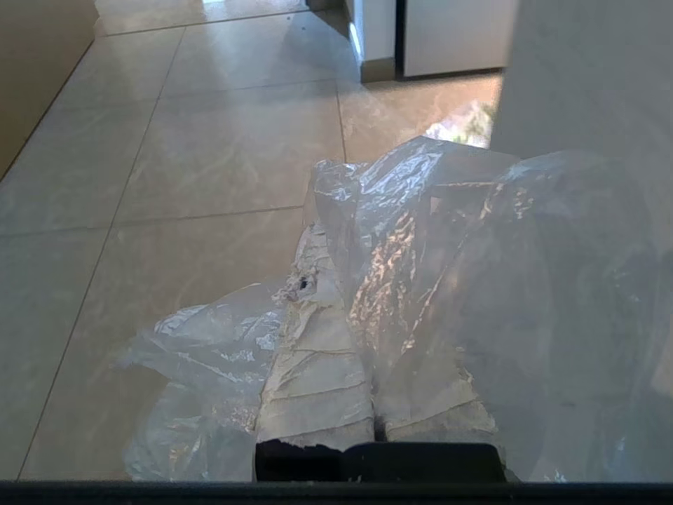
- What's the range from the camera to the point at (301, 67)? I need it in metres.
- Depth: 1.60 m.
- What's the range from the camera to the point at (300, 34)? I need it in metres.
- Depth: 1.79 m.
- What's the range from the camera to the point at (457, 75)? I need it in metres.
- Depth: 1.48 m.
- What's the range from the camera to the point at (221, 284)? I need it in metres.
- Depth: 0.97 m.
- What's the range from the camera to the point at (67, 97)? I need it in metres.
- Depth: 1.59 m.
